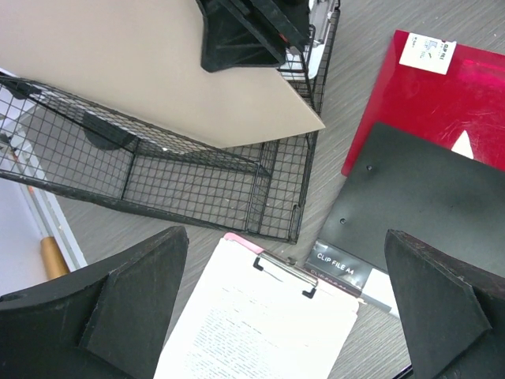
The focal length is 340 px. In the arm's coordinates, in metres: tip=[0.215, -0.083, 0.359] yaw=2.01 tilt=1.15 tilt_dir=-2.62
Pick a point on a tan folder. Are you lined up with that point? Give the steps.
Tan folder: pixel (110, 49)
Spot straight below the gripper: (330, 268)
Offset right in the image ≈ -0.158 m
Offset up in the image ≈ 0.164 m
Image right, in the arm's axes = (cos(yaw), sin(yaw)) = (cos(2.01), sin(2.01)) = (-0.425, 0.905)
Image up, in the arm's axes = (-sin(yaw), cos(yaw)) = (-0.905, -0.425)
Move = offset right × image right + offset up × image up = -0.158 × (-0.425, 0.905) + 0.164 × (-0.905, -0.425) = (-0.081, -0.213) m
Target = tip + move = (0.215, -0.083) + (-0.081, -0.213) = (0.134, -0.296) m
Distance to move = √((-0.081)² + (-0.213)²) = 0.228 m
Lined up (within 0.02 m)? 0.228 ≥ 0.02, so no
